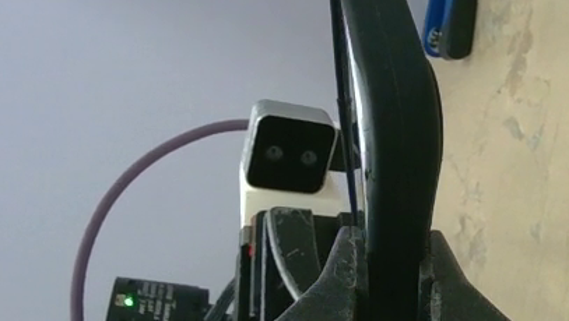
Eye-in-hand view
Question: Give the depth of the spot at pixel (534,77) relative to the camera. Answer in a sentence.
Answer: The spot at pixel (534,77) is at a depth of 44.8 cm.

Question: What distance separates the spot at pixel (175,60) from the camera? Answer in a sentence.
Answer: The z-distance from the camera to the spot at pixel (175,60) is 78.1 cm.

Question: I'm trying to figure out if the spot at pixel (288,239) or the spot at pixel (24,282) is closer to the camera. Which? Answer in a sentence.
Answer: Between the spot at pixel (288,239) and the spot at pixel (24,282), the one that comes first in depth is the spot at pixel (288,239).

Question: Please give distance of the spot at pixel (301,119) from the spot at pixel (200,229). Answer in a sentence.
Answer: The vector from the spot at pixel (301,119) to the spot at pixel (200,229) has a length of 49.7 cm.

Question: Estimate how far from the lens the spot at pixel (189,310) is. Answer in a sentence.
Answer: Looking through the camera, the spot at pixel (189,310) is about 34.6 cm away.

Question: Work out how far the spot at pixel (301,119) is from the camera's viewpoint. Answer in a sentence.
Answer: The camera is separated from the spot at pixel (301,119) by 31.3 cm.

